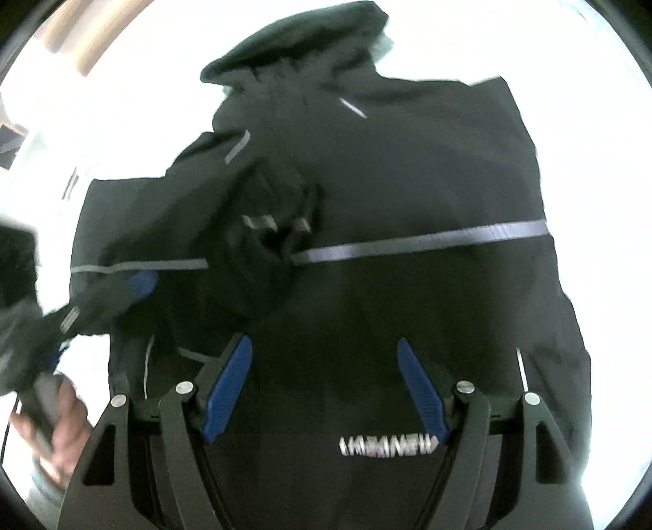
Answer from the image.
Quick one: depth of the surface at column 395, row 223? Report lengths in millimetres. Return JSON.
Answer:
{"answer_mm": 179}
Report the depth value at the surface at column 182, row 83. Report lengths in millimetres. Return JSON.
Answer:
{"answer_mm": 399}
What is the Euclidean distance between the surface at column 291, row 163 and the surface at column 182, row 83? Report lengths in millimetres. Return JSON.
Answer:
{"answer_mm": 507}
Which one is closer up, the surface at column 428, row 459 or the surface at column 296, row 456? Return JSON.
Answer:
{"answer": "surface at column 428, row 459"}
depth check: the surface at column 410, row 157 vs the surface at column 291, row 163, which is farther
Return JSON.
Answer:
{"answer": "surface at column 291, row 163"}
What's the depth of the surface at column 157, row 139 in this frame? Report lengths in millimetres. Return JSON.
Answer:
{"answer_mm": 388}
